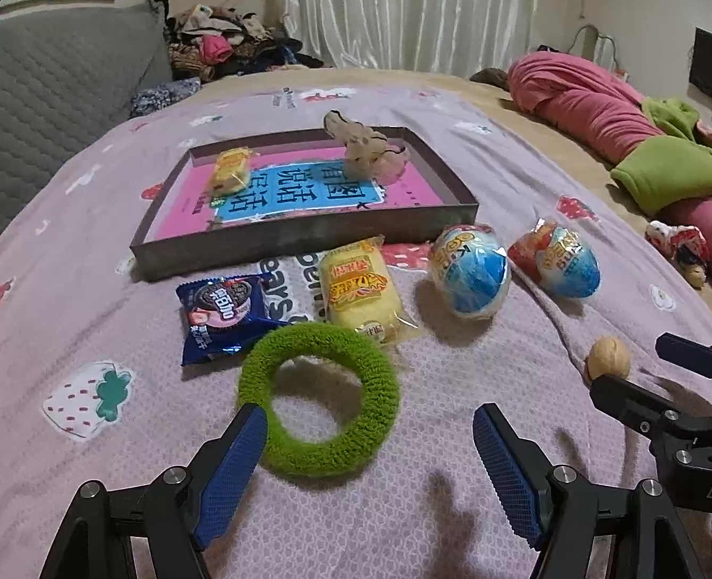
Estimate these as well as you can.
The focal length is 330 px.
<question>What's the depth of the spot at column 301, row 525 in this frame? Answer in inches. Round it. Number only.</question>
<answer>4</answer>
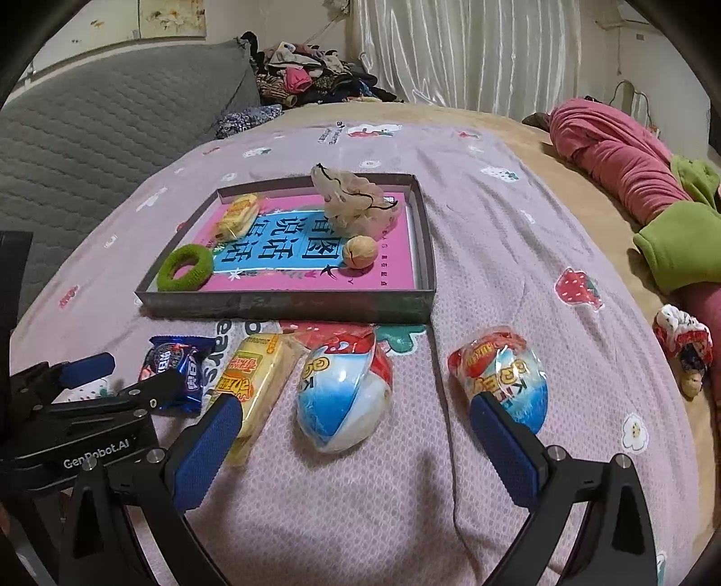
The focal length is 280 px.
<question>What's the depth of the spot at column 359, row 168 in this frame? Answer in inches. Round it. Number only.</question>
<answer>16</answer>
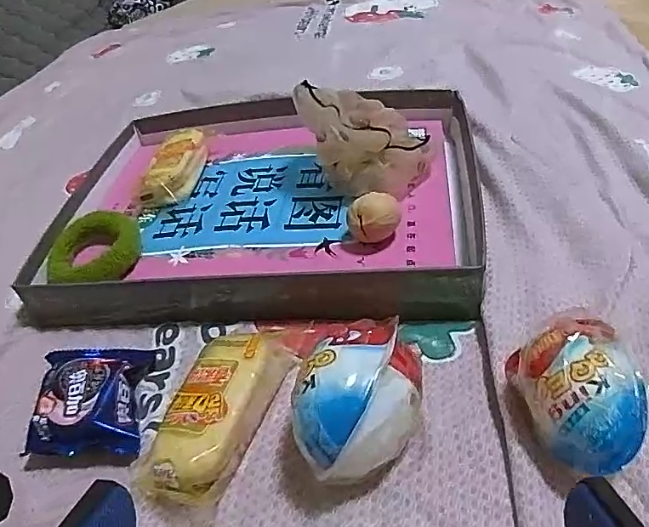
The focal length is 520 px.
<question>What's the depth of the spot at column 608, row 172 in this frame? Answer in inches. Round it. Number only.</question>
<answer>14</answer>
